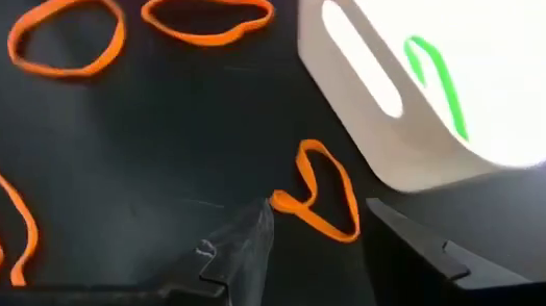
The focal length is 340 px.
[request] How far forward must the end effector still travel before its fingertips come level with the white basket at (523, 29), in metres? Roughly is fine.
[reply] Roughly 0.14 metres ahead of the tips.
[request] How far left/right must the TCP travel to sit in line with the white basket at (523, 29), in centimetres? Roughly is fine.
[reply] About 15 centimetres to the right, I think.
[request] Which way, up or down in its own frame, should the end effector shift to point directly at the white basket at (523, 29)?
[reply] Move up.
